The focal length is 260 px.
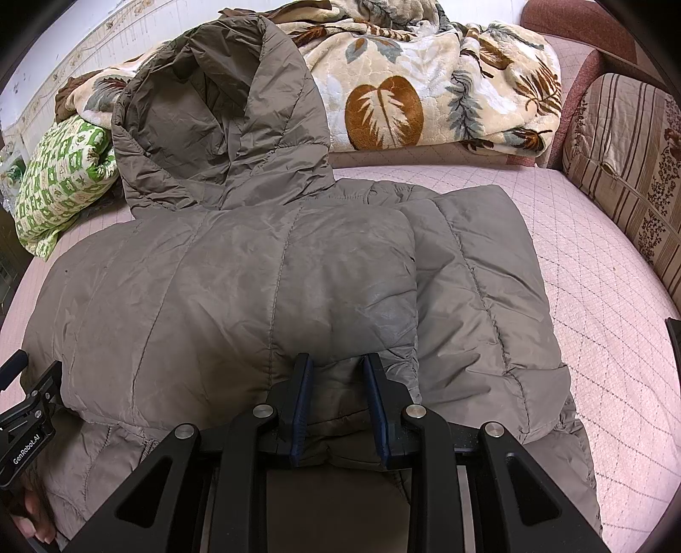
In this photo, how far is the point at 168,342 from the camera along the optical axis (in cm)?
10.9

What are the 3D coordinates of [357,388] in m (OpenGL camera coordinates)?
(0.009, -0.042, -0.110)

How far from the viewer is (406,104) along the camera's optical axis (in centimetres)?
28.2

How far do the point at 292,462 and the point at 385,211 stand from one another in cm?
13.9

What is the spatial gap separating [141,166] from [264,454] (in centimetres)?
33.5

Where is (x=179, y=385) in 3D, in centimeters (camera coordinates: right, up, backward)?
(-7.2, -4.2, -9.9)

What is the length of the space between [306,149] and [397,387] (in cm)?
23.2

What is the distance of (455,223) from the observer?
6.20 inches

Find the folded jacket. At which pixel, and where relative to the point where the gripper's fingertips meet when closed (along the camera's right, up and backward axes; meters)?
(238, 277), offset (-0.051, 0.045, 0.001)

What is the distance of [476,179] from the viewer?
319 mm

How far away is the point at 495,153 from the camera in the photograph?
33.3 cm

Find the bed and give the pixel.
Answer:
(596, 264)

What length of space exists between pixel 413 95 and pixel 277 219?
0.961 feet

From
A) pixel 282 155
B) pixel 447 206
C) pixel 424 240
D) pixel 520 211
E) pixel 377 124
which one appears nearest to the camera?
pixel 424 240

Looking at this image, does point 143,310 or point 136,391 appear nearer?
point 136,391

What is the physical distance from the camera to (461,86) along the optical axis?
25.3 centimetres

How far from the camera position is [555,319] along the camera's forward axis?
0.162 meters

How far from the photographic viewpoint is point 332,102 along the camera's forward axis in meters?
0.296

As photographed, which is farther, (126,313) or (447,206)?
(447,206)
